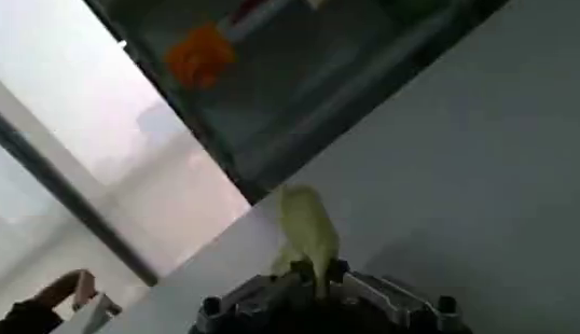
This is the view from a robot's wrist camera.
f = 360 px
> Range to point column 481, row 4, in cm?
110.9 cm
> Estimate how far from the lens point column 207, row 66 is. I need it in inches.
41.0 in
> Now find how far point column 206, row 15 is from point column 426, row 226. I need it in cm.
134.9 cm
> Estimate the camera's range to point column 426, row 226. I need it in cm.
29.6 cm
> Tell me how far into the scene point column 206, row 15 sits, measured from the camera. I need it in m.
1.401 m
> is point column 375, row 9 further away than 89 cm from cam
yes
